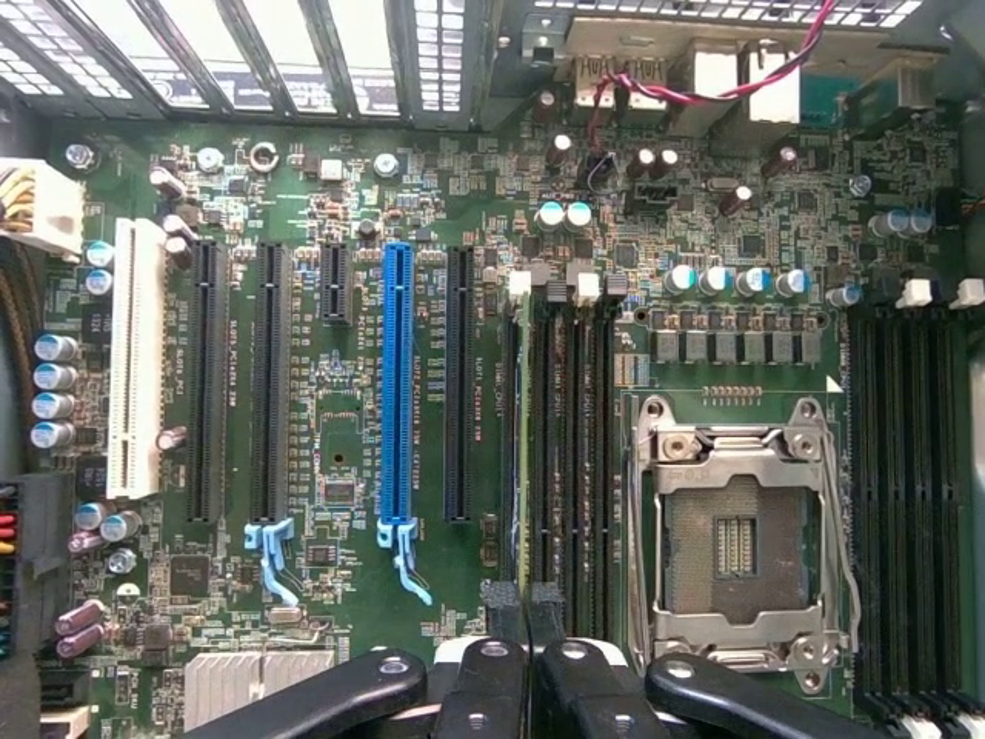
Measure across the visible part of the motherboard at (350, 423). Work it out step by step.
True span ≈ 28.5 cm
Edge pixels: (49, 431), (890, 411)
Span in the image = √((890 − 49)² + (431 − 411)²) = 841 px
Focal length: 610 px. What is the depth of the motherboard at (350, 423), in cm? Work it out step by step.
Depth = focal length × true span ÷ span in the image = 610 × 28.5 ÷ 841 = 20.7 cm
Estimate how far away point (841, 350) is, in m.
0.218
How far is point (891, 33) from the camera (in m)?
0.187
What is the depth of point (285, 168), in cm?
20.5
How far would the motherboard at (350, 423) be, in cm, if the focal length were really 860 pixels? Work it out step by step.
Depth = focal length × true span ÷ span in the image = 860 × 28.5 ÷ 841 = 29.1 cm
